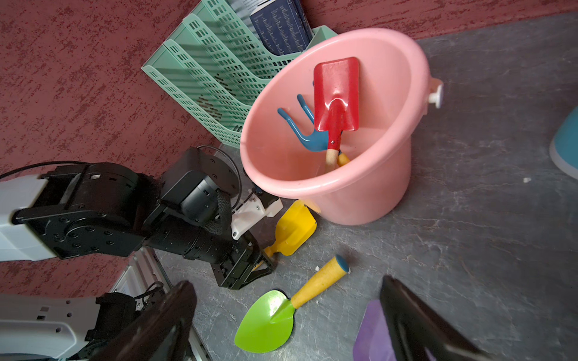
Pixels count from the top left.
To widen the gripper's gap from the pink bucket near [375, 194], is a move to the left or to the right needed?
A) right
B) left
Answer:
B
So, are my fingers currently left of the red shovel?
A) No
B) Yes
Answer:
B
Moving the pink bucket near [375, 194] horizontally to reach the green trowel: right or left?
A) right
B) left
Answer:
B
